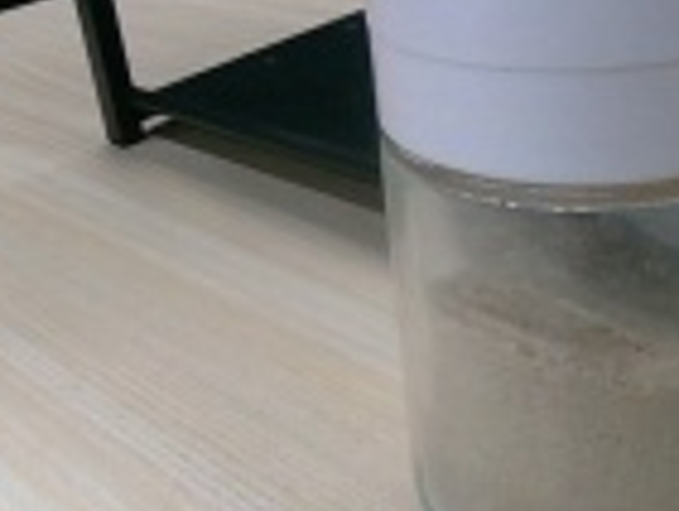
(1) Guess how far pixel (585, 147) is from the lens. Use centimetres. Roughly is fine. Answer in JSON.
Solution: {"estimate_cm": 13}
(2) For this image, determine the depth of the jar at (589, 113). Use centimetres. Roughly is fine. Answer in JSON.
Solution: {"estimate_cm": 13}
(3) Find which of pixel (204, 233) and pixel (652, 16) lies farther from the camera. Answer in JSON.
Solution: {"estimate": "pixel (204, 233)"}
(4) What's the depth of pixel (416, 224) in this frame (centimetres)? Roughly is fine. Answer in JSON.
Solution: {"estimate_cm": 15}
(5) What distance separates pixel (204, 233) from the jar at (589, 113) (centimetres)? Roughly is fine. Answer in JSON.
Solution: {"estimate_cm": 20}
